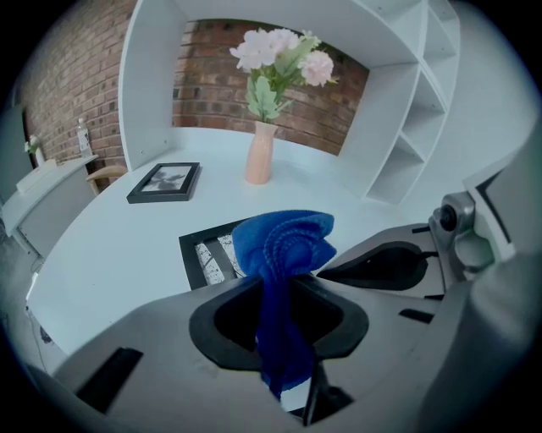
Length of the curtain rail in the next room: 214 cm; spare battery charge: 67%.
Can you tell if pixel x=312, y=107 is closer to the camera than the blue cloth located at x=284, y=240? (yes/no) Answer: No.
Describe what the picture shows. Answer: A gripper holds a blue cloth above a white desk with picture frames and a pink vase of flowers, with white shelving and a brick wall behind.
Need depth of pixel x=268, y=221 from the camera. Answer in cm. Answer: 11.0 centimetres.
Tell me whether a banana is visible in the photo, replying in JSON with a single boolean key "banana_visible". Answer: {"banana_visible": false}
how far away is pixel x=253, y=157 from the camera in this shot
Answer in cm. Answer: 24.7 centimetres.
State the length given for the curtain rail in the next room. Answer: The curtain rail in the next room is 214 cm long.
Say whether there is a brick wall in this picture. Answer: Yes, there is.
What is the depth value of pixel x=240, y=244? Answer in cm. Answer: 11.3 centimetres.
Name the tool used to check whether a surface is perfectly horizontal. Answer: A spirit level.
